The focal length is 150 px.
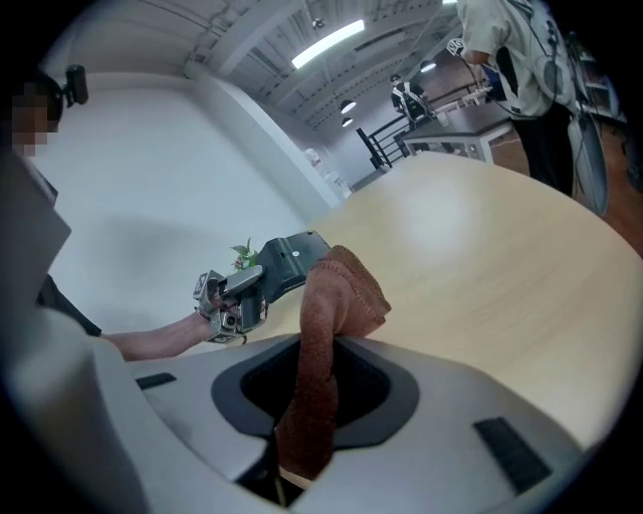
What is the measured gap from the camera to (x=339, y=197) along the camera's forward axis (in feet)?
6.40

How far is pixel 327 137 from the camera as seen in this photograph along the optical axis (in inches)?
161.88

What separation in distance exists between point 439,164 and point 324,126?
5.14 metres

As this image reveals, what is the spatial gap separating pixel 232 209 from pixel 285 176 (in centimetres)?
68.8

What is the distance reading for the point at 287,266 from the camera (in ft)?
0.75

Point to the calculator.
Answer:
(292, 256)

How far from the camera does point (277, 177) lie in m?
1.28

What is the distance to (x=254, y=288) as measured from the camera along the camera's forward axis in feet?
0.86

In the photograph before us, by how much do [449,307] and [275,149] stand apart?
152.0 cm

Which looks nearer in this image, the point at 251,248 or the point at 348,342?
the point at 348,342

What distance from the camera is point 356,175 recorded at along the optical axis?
185.98 inches

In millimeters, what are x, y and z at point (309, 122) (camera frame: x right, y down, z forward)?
(-331, -4282, 3936)

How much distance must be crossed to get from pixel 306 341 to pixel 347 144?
5582 mm

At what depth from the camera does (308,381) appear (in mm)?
80

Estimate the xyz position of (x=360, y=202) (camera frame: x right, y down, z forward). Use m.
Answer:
(0.179, -0.242, 0.648)

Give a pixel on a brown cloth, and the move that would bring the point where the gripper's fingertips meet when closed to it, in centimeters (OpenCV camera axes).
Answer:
(337, 296), offset (1.8, -2.5, -0.5)

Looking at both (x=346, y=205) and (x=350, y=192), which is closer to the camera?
(x=346, y=205)

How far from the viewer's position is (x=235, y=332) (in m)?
0.25

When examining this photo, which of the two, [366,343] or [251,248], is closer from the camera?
[366,343]
